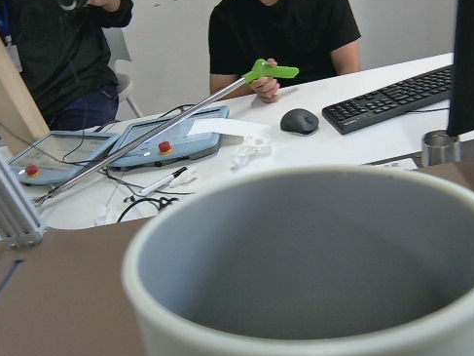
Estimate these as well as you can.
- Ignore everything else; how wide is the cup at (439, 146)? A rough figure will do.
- About 2 inches
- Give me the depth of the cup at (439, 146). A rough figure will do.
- About 27 inches
